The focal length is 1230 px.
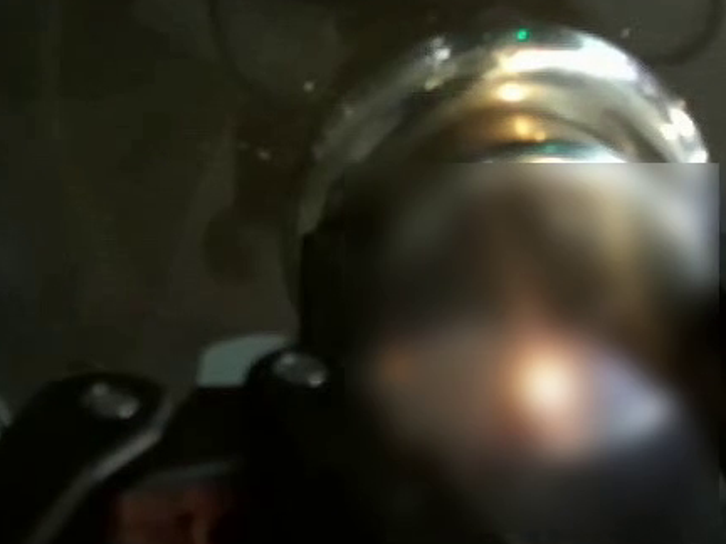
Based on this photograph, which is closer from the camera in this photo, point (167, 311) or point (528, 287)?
point (528, 287)

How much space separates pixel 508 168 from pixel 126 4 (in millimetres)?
69

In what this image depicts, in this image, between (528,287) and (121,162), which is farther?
(121,162)

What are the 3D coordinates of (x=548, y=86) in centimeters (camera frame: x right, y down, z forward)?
(2.5, -2.5, 16.5)

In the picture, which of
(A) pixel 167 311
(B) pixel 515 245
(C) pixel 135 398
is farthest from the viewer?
(A) pixel 167 311

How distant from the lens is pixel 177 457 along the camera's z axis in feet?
0.387

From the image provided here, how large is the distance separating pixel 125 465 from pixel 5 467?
0.41 inches

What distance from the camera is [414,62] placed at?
0.171 m

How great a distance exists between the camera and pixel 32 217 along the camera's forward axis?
19.7 cm

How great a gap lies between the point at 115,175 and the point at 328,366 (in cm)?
8.1

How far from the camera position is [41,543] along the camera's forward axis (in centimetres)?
9.8

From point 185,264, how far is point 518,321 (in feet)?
0.230

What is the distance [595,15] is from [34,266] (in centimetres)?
9.8

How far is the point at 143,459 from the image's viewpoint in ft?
0.372

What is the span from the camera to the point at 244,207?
0.198 meters

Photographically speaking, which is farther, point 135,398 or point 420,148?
point 420,148

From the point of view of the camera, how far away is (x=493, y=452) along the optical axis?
0.155m

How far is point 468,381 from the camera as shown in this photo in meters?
0.153

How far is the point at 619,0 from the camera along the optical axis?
189 mm

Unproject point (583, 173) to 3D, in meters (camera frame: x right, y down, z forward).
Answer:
(0.027, -0.012, 0.153)

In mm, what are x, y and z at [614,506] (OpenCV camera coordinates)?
(31, 29, 157)

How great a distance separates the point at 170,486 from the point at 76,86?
0.304 feet

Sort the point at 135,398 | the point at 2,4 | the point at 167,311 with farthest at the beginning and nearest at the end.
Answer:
1. the point at 167,311
2. the point at 2,4
3. the point at 135,398
